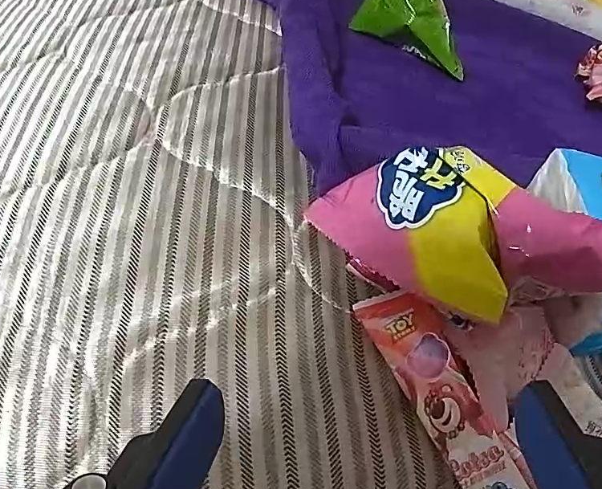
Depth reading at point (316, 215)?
Roughly 20.2 centimetres
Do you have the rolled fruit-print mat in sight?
No
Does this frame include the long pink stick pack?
Yes
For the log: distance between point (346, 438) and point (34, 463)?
Roughly 11.6 centimetres
